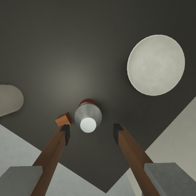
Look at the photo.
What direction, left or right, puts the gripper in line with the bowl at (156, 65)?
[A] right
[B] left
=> A
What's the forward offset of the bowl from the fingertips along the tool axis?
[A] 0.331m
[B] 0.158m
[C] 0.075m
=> B
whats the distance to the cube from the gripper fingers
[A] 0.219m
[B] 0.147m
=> B
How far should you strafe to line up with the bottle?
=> 0.006m to the left
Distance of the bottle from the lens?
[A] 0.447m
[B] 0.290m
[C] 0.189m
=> C
